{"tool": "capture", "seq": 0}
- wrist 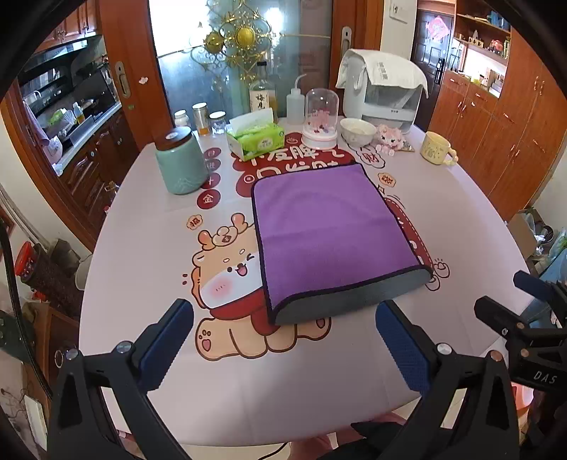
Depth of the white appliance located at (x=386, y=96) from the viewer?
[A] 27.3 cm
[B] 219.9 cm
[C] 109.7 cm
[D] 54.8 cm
D
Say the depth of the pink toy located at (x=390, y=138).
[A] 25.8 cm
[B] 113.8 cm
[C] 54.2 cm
C
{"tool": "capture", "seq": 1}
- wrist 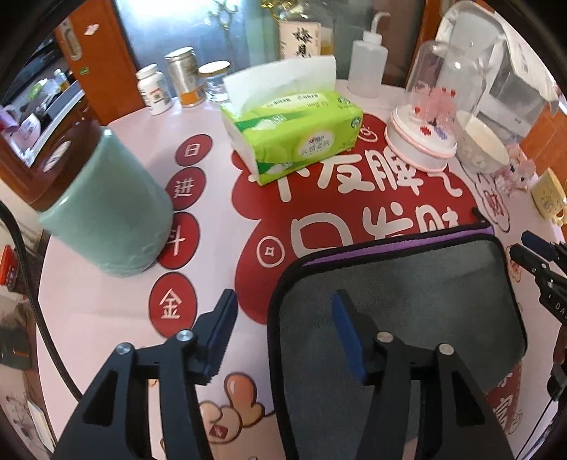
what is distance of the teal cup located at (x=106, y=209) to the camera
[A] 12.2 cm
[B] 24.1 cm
A
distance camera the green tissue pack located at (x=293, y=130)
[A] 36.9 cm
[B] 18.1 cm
B
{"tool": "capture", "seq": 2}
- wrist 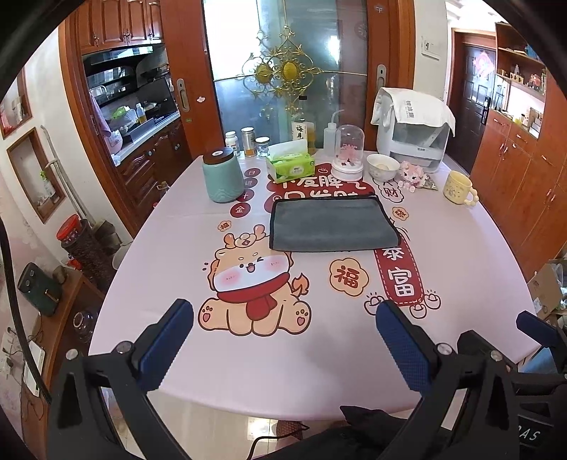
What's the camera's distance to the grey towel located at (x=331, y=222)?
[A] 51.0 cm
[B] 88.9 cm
A
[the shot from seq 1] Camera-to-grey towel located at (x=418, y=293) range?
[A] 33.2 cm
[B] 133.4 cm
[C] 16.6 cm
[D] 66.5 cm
C
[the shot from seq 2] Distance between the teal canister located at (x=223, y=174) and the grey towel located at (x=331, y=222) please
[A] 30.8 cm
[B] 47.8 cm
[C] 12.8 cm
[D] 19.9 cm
A
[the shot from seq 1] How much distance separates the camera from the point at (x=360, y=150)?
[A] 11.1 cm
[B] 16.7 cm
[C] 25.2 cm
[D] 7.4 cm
C
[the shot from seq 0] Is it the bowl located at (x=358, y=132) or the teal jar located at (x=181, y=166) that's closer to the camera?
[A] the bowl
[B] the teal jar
B
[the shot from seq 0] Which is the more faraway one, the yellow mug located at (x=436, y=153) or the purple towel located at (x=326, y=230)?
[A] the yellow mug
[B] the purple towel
A
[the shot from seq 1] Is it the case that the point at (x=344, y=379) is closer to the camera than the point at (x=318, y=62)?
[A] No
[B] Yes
B
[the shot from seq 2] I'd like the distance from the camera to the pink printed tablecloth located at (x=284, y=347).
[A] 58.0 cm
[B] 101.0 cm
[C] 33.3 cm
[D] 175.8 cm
C
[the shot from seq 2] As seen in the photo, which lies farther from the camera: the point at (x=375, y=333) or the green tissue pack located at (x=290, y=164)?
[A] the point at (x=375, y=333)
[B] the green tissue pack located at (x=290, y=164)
B
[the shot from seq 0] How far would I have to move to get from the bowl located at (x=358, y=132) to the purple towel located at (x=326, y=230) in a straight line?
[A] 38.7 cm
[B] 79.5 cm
A
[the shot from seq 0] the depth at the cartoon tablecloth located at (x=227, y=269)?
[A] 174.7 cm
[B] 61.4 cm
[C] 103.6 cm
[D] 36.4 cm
D
